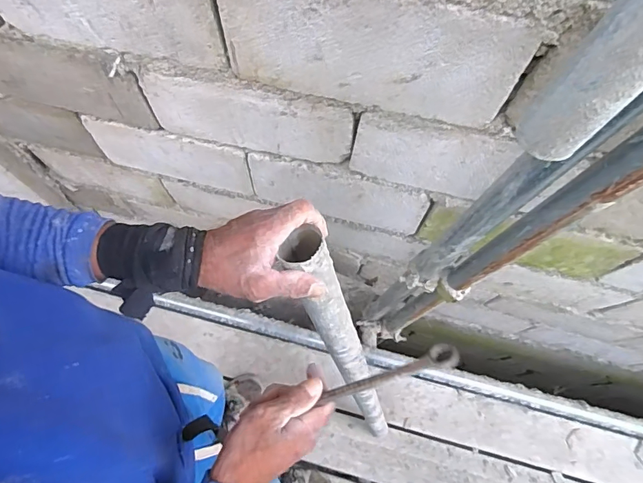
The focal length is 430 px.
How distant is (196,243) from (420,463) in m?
1.143

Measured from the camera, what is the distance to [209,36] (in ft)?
1.996

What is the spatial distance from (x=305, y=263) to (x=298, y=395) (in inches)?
4.91

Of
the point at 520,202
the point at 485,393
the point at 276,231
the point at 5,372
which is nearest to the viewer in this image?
the point at 5,372

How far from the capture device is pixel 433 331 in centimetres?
181.9

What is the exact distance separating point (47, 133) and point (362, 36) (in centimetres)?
85.7

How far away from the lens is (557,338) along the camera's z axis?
59.92 inches

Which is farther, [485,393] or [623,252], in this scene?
[485,393]

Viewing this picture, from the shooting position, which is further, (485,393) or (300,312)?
(300,312)

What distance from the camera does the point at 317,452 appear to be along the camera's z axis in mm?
1253

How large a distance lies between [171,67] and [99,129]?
0.350 metres

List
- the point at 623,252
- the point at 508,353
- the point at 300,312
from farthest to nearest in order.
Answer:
the point at 508,353, the point at 300,312, the point at 623,252

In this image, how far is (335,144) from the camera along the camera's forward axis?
2.616 feet

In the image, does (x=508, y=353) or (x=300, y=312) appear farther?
(x=508, y=353)

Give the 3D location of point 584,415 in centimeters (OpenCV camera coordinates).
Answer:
(75.5, 50.2, 132.1)

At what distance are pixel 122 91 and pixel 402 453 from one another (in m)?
1.179

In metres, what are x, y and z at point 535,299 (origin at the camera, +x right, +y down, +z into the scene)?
(0.578, 0.156, 1.233)

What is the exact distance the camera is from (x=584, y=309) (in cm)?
121.4

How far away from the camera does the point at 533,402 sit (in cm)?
133.0

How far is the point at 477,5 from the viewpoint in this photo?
0.484 m

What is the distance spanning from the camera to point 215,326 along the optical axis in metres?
1.358

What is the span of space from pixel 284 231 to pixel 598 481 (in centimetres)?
135.3

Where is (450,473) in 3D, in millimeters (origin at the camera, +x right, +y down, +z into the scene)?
(359, 651, 1256)
